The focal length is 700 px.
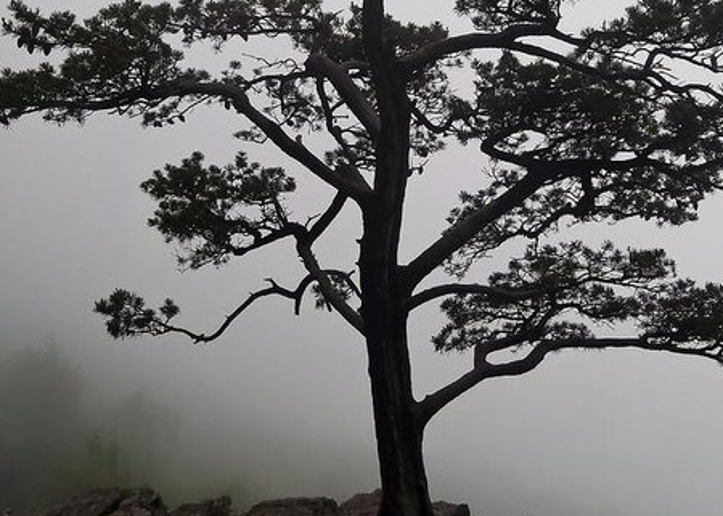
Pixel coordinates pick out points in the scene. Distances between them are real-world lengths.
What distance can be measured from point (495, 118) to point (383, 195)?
1.56 m

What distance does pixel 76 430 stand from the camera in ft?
207

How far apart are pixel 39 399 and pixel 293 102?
212 ft

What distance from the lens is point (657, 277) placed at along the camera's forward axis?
28.4ft

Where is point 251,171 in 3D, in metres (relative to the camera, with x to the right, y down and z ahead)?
(-1.38, -1.10, 8.72)

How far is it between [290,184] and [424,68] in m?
2.56

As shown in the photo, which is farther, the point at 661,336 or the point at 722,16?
the point at 661,336

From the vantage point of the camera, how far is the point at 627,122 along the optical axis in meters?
7.61

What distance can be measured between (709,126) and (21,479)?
6193 cm

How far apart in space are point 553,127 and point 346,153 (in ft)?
11.2

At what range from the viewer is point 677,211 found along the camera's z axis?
8.62m

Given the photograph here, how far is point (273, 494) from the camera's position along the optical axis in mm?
59770

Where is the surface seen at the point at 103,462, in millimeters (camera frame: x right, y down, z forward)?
(-15792, 12438, 44020)

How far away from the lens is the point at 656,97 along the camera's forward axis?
7124 mm

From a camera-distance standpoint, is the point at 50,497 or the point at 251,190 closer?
the point at 251,190

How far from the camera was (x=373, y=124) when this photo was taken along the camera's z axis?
27.2 feet

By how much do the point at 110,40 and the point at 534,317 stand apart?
20.5 feet

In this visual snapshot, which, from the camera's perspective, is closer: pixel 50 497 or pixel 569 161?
pixel 569 161

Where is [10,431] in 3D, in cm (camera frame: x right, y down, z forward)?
(-3111, 1528, 6369)

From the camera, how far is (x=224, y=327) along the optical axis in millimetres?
8720

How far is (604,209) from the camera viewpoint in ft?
29.4

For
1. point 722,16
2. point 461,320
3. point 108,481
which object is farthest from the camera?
point 108,481

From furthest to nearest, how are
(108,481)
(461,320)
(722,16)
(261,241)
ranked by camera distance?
(108,481) > (461,320) > (261,241) > (722,16)
